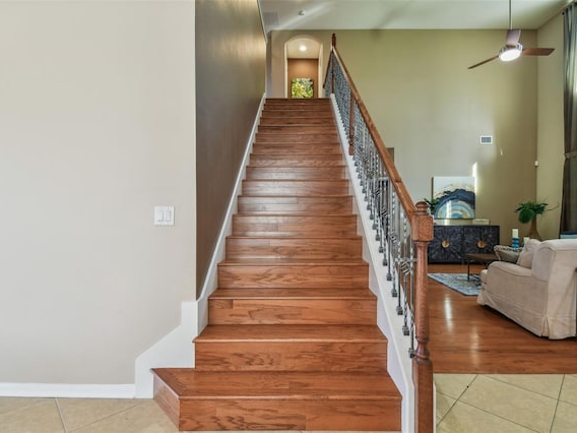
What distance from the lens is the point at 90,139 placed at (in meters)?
1.95

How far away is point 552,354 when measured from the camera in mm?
2365

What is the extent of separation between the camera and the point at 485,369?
2148 millimetres

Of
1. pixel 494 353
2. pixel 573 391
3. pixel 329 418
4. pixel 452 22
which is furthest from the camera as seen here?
pixel 452 22

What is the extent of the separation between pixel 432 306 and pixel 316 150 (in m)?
2.37

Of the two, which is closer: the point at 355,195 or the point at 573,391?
the point at 573,391

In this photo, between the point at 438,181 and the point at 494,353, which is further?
the point at 438,181

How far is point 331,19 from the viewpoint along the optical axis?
22.7ft

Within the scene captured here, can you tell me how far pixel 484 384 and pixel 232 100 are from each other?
122 inches

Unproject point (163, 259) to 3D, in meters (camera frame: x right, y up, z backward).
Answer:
(-0.79, -0.27, -1.95)

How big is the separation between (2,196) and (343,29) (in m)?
7.52

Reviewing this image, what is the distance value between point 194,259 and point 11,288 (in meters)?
1.16

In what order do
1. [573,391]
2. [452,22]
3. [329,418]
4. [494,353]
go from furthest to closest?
[452,22]
[494,353]
[573,391]
[329,418]

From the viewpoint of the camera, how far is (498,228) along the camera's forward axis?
643 cm

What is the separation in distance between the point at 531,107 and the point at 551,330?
6.58 meters

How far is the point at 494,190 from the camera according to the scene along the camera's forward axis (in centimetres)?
695

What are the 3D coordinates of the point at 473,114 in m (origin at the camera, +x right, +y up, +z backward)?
(4.35, 2.39, -6.97)

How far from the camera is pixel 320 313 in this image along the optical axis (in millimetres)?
2069

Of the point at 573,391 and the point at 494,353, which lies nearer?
the point at 573,391

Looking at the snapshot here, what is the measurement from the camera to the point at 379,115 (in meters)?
7.11

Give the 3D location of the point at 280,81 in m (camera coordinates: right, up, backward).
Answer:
(-0.18, 3.31, -7.45)

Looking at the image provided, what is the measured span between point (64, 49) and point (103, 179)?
86 cm

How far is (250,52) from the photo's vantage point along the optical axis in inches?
166
